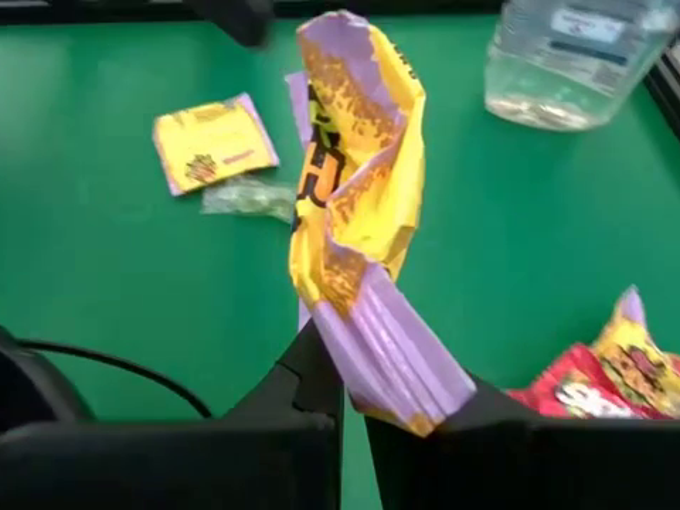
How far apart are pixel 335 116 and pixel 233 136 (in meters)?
0.272

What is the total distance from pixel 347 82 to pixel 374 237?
30 mm

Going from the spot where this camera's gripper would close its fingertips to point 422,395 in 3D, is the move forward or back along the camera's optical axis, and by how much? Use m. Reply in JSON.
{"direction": "back", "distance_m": 0.046}

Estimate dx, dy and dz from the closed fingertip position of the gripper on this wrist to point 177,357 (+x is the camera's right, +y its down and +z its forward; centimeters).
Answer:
(-9.4, 4.1, 14.6)

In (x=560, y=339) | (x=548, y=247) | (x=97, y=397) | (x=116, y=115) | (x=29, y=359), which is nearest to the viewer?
(x=29, y=359)

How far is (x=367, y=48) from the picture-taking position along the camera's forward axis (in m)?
0.081

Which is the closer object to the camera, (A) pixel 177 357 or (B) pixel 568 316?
(A) pixel 177 357

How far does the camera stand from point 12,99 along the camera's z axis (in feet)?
1.152

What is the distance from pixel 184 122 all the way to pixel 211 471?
0.349 metres

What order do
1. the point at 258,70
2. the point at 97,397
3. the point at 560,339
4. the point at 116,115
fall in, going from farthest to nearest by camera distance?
1. the point at 258,70
2. the point at 116,115
3. the point at 560,339
4. the point at 97,397

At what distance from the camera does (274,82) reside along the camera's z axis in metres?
0.379

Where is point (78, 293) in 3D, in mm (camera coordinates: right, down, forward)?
(-161, 24, 271)

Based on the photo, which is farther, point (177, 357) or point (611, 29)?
point (611, 29)

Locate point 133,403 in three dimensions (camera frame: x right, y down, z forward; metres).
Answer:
(-0.112, 0.080, 0.242)

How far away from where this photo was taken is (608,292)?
0.981 ft

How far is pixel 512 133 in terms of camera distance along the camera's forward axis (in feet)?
1.199

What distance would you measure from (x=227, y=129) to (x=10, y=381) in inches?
9.67

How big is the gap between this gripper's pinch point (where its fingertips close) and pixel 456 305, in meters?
0.190

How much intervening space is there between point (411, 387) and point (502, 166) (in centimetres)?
31.2

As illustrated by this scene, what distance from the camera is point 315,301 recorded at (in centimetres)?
7.3

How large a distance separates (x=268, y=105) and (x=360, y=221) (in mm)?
316

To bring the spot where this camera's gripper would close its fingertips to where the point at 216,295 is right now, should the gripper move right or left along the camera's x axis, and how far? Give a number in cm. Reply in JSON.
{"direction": "left", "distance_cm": 7.7}

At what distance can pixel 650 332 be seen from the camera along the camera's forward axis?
0.940ft

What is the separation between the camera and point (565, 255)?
31.1 cm

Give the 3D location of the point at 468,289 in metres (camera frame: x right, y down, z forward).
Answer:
(0.078, 0.021, 0.293)

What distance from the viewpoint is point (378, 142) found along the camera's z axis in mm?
82

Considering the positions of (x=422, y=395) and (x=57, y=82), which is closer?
(x=422, y=395)
